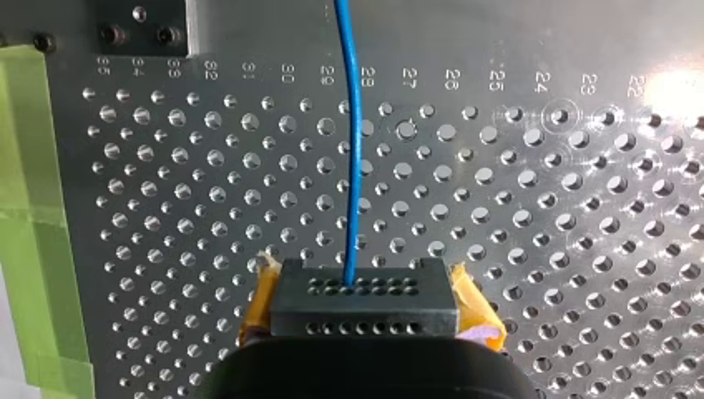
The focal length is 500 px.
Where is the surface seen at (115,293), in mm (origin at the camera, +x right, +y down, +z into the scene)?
(-144, 48, 304)

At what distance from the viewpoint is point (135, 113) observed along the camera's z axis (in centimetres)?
26.7

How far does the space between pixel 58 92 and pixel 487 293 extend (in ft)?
0.83

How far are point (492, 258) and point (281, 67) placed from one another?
0.14m

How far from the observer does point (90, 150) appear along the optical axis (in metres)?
0.28

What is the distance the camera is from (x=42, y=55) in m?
0.27

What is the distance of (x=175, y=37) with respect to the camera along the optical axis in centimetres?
24.5

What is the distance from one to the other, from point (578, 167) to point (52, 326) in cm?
32.3

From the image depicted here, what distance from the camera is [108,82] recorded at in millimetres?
264

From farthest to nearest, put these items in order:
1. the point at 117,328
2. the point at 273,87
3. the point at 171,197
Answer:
the point at 117,328
the point at 171,197
the point at 273,87

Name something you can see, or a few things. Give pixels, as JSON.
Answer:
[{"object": "blue cable", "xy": [357, 150]}]

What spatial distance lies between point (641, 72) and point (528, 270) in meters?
0.10

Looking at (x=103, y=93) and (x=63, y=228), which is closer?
(x=103, y=93)

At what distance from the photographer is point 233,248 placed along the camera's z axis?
0.920 ft

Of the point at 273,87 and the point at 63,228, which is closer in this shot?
the point at 273,87

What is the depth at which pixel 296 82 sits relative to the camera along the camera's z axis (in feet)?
0.81

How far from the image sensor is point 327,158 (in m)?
0.26

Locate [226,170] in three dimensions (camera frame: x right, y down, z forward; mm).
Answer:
(-68, -23, 267)
